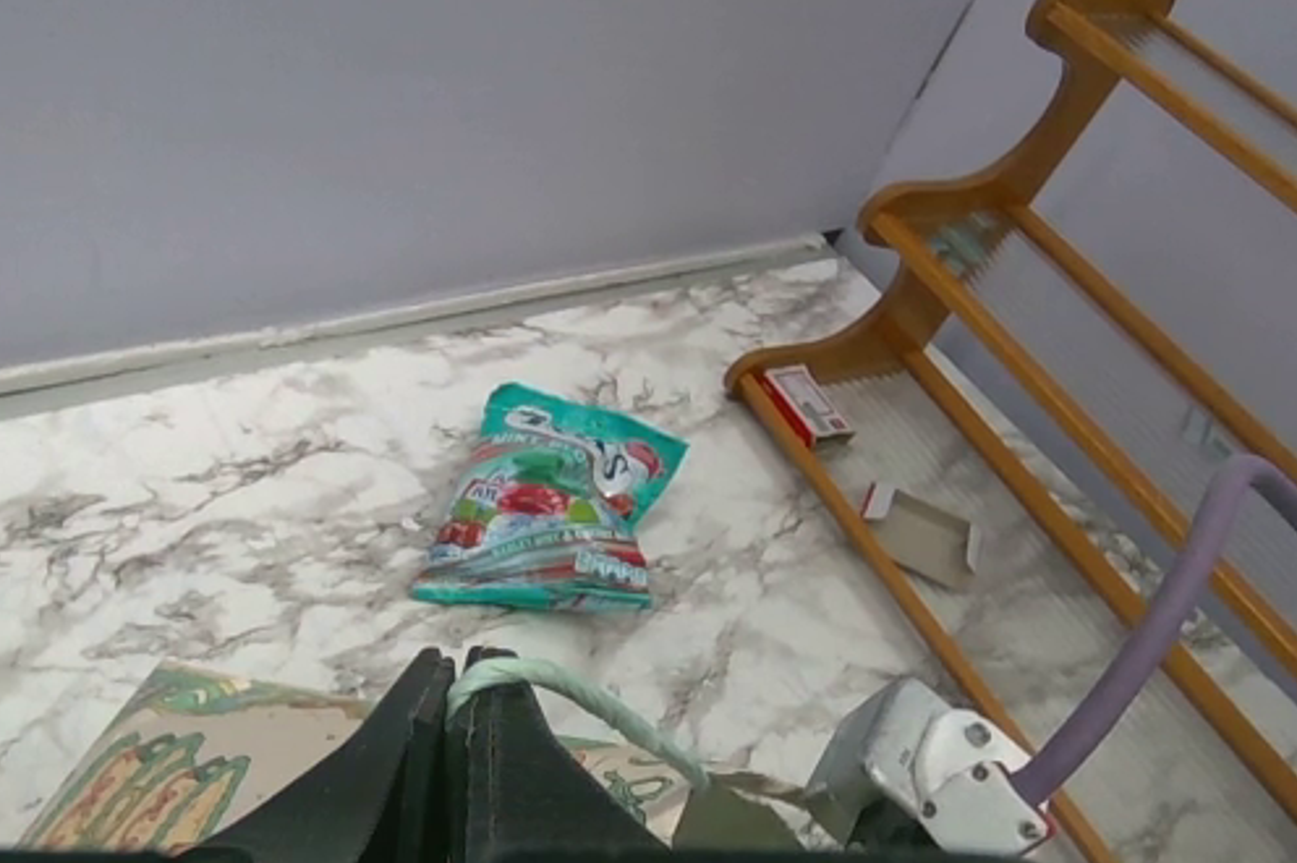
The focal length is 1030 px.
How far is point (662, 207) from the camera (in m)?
0.793
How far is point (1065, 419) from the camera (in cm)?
55.4
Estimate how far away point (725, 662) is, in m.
0.595
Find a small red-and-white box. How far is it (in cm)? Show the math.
Position in the image: (796, 393)
Opposite edges: (776, 369), (833, 441)
Apparent size = sqrt((833 - 776)^2 + (441 - 369)^2) = 92 px
Actual size ≈ 6.7 cm
Distance from the camera = focal length * actual size / apparent size = 1030 * 6.7 / 92 = 75.0 cm
